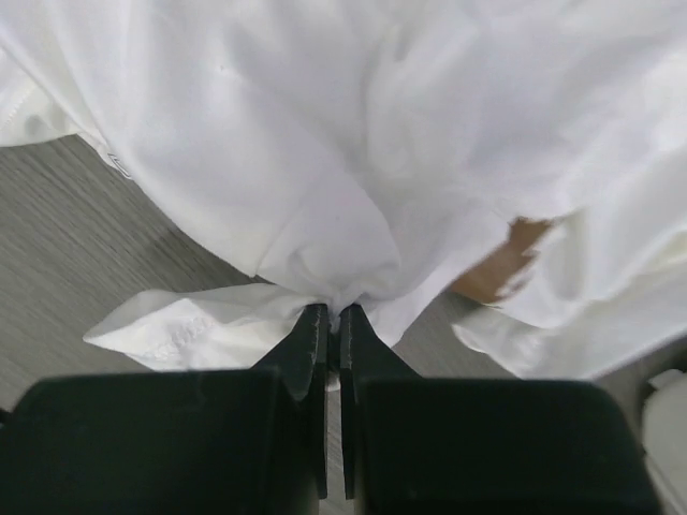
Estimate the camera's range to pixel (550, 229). 19.4 cm
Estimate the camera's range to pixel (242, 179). 15.7 cm
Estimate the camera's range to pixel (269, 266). 16.2 cm
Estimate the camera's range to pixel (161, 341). 15.9 cm
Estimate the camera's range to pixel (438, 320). 24.0 cm
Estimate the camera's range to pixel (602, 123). 18.0 cm
